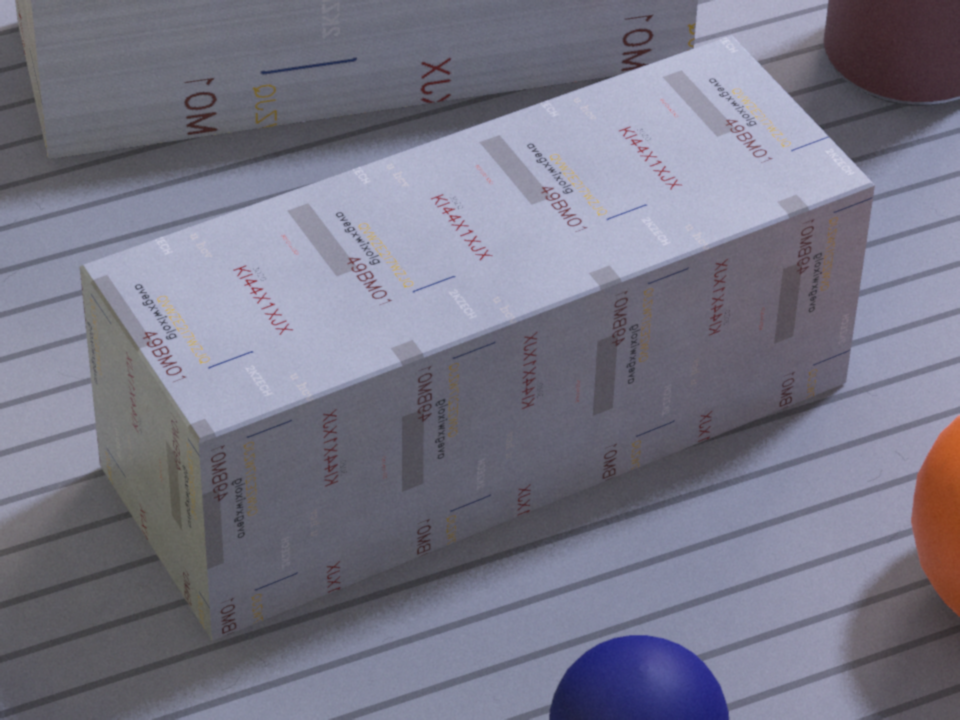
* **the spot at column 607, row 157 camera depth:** 79.3 centimetres
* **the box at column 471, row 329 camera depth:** 74.8 centimetres
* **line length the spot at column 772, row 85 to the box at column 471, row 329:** 12.2 centimetres
